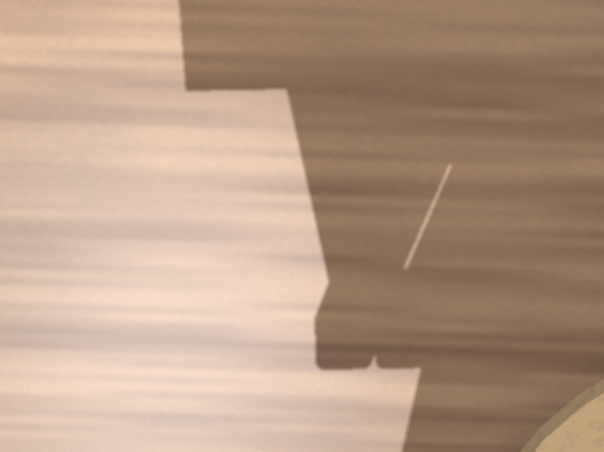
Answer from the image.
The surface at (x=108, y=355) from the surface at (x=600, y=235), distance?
0.085 metres
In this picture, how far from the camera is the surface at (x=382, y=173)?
0.175 metres
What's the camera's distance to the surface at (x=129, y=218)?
0.178 metres
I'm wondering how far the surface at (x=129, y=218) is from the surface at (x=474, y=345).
0.062 metres
